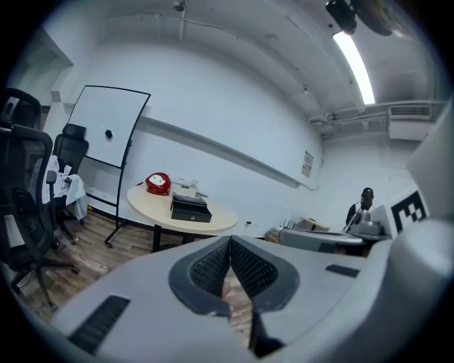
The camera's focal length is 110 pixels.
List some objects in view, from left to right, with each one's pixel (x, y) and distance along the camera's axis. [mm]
1. red helmet: [159, 183], 829 mm
2. black box: [182, 208], 656 mm
3. framed wall poster: [308, 159], 2134 mm

